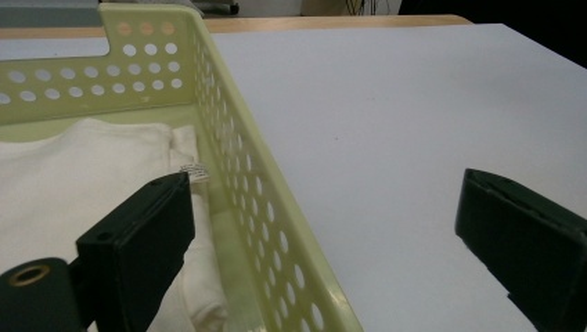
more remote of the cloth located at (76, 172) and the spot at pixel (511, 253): the cloth located at (76, 172)
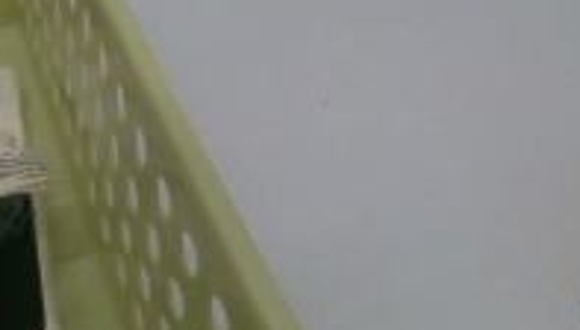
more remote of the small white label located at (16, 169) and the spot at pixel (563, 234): the spot at pixel (563, 234)
